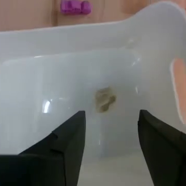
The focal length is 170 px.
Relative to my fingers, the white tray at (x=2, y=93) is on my left.
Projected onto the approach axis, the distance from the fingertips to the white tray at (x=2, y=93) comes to 0.070 m.
